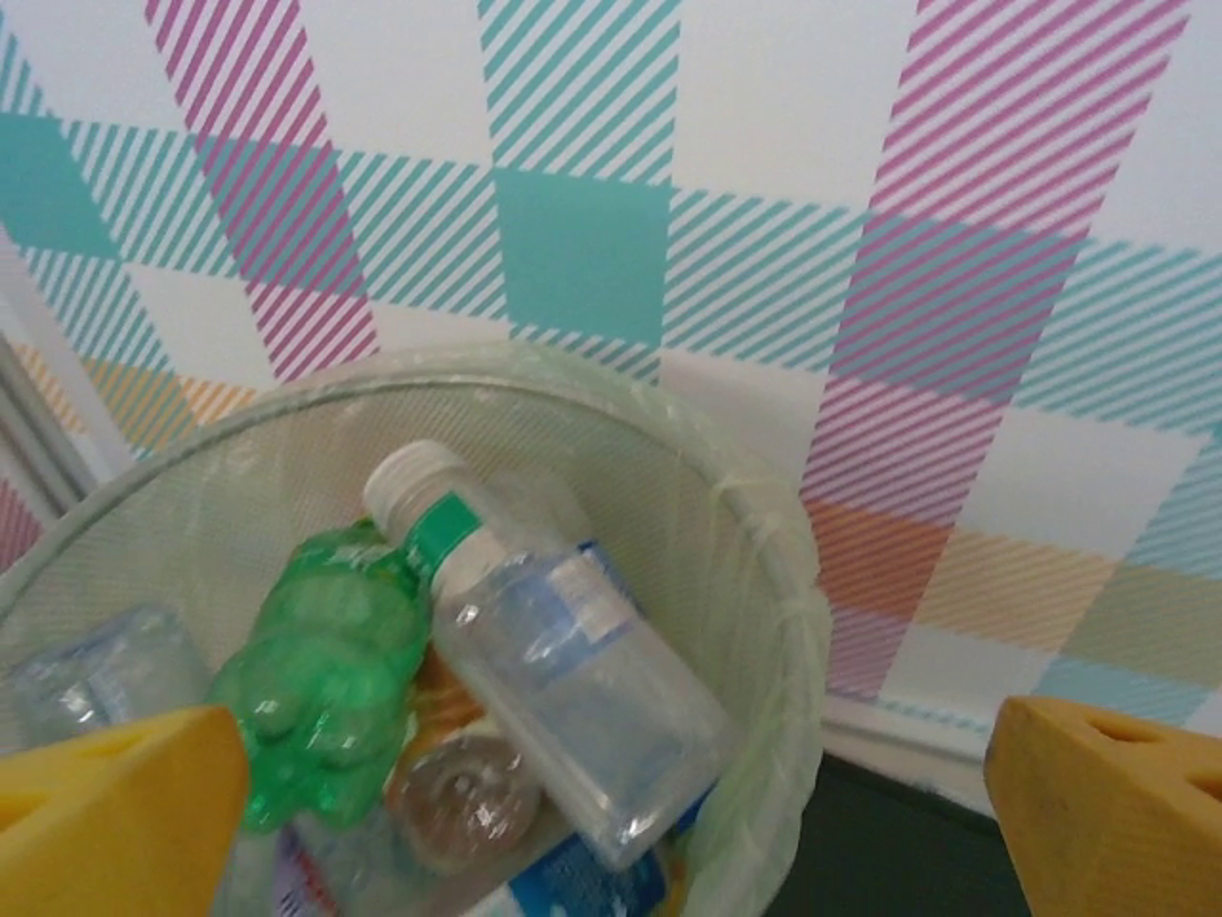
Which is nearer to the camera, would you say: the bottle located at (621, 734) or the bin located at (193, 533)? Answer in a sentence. For the bottle located at (621, 734) versus the bin located at (193, 533), closer to the camera is the bottle.
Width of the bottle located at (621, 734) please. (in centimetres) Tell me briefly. The width of the bottle located at (621, 734) is 5.8 centimetres.
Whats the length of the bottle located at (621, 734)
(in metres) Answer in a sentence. Physically, the bottle located at (621, 734) is about 0.160 metres in length.
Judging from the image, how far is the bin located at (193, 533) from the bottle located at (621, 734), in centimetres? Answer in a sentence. The bin located at (193, 533) and the bottle located at (621, 734) sit about 19.6 centimetres from each other.
